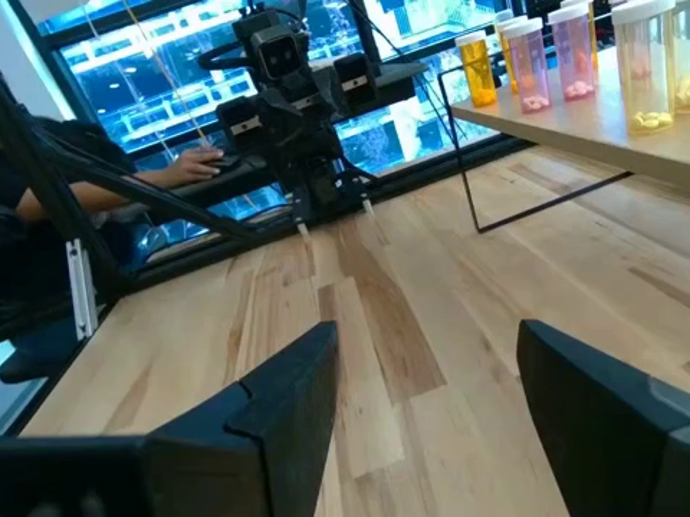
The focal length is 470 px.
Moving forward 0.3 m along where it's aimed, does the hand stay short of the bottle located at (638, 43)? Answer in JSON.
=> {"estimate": false}
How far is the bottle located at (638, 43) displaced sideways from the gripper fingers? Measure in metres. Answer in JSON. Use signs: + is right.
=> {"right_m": 0.109}
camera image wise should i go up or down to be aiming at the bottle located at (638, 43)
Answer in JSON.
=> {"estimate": "up"}
